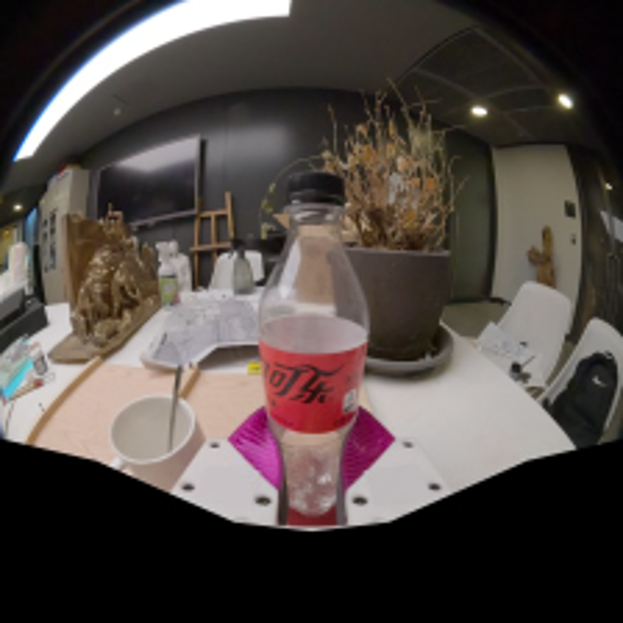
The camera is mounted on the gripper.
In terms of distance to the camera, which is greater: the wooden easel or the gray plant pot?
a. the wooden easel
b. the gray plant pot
a
